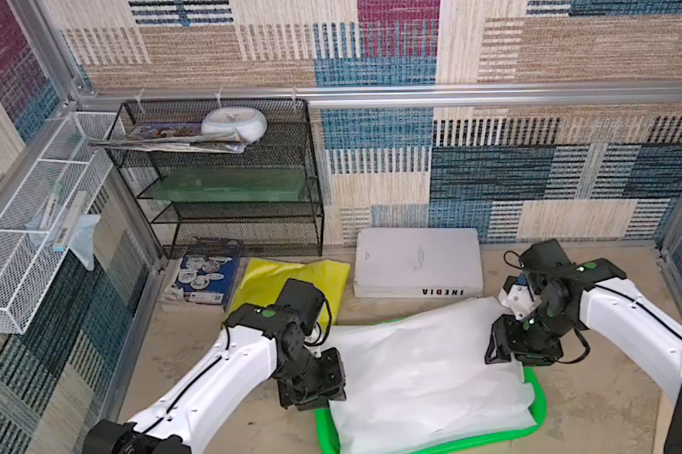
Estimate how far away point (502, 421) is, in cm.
84.8
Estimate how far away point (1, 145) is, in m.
0.790
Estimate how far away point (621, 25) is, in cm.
88.3
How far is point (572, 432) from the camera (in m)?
0.949
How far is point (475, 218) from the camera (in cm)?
121.2
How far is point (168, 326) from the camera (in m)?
1.101
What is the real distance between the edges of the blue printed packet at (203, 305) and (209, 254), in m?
0.129
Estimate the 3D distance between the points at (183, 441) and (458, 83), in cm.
76.9
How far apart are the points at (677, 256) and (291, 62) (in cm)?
94.7
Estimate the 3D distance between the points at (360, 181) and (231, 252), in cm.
33.5
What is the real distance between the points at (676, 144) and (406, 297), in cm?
62.3
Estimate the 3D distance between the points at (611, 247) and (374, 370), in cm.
68.6
